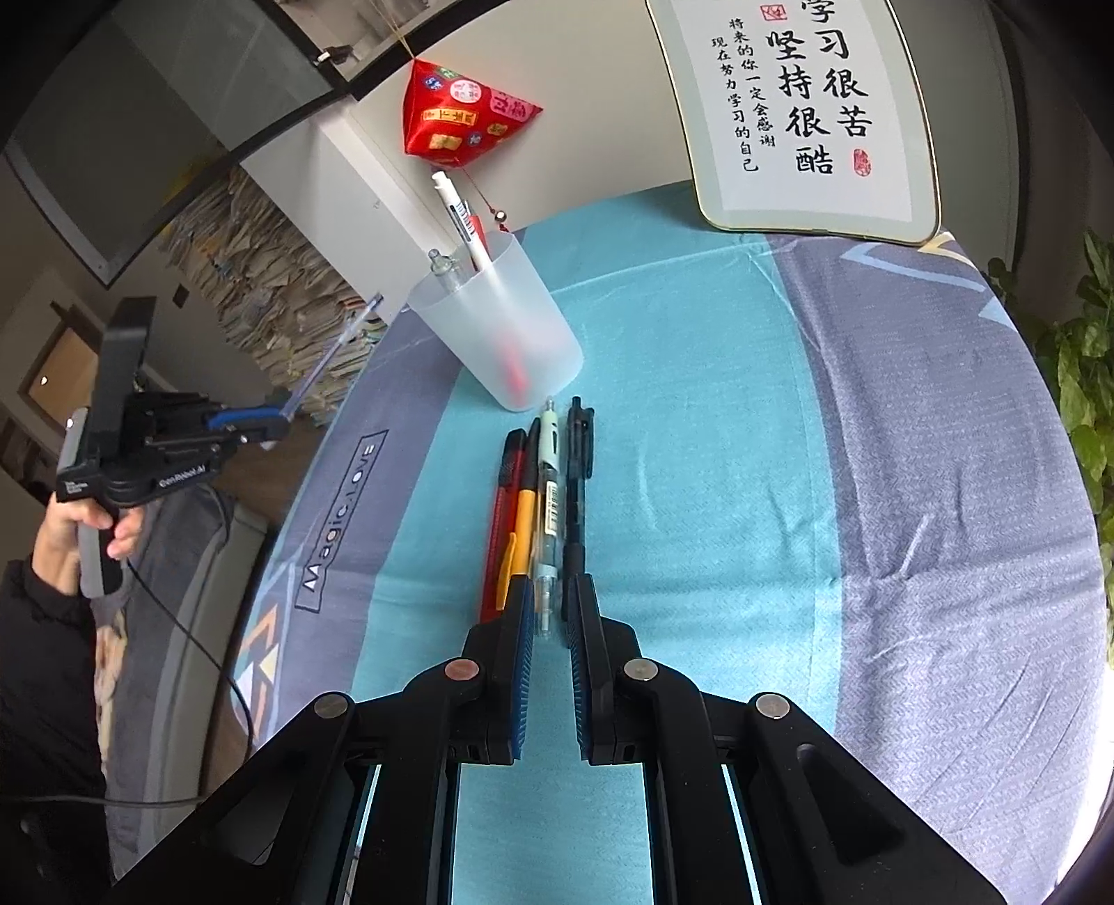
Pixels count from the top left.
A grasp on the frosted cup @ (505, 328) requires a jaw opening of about 7 cm.
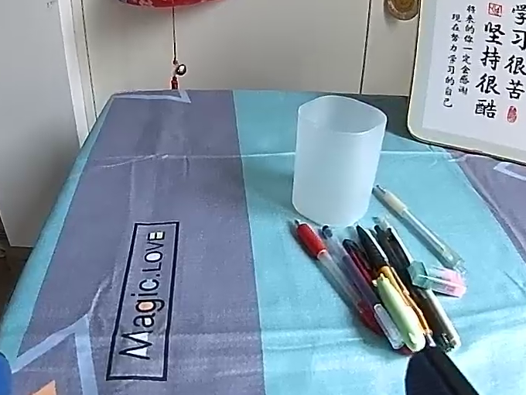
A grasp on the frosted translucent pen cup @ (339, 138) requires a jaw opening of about 7 cm.
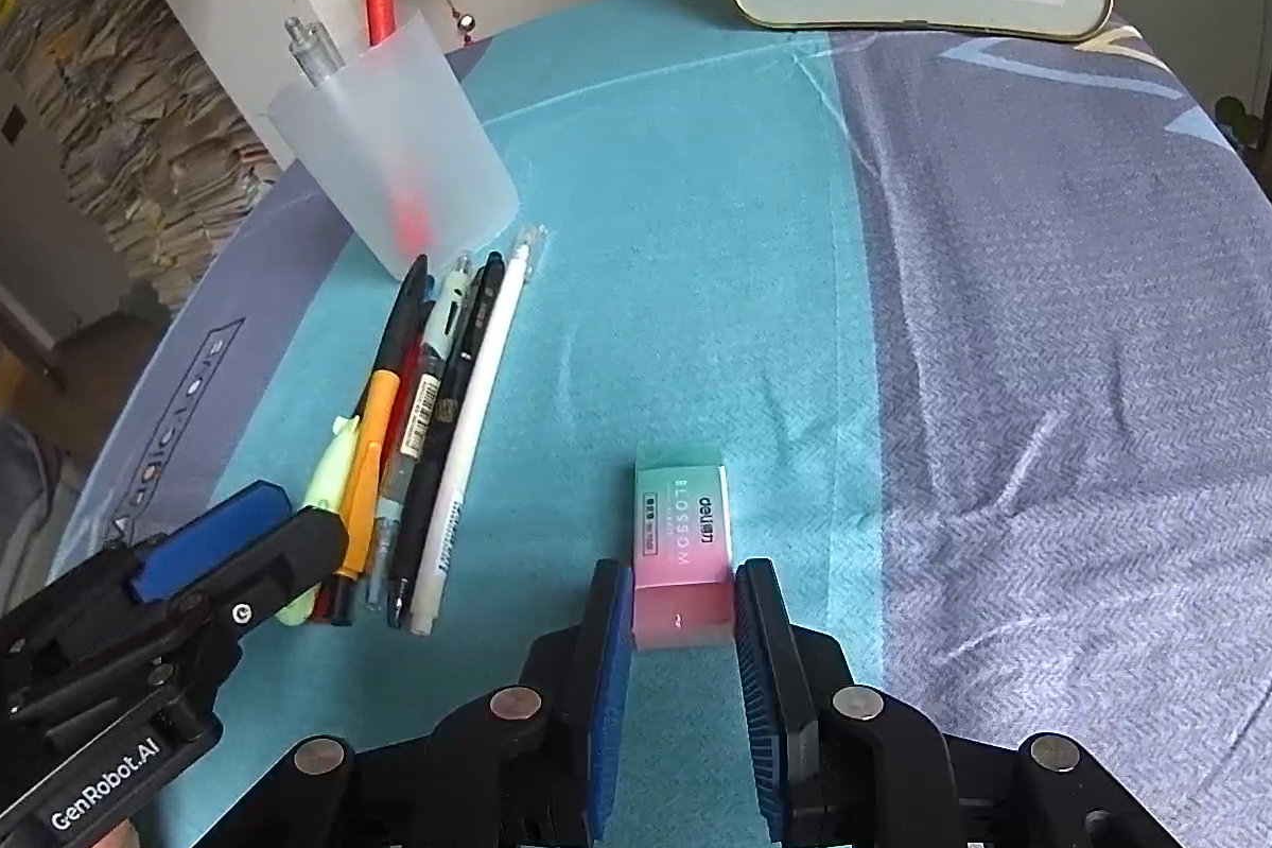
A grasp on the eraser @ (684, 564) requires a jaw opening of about 2 cm.
